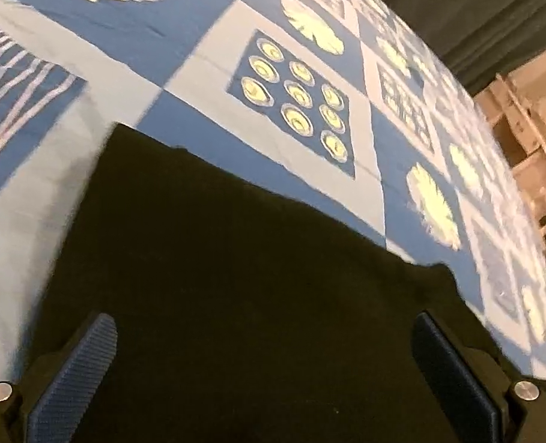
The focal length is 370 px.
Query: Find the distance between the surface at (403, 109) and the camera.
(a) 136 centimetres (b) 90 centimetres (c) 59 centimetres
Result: c
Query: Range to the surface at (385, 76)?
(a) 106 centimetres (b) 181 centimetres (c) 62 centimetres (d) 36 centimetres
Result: c
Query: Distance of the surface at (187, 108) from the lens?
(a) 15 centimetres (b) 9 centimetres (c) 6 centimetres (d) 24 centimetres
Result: d
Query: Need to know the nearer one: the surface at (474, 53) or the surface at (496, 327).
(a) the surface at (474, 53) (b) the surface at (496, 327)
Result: b
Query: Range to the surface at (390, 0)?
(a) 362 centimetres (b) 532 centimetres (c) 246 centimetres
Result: c
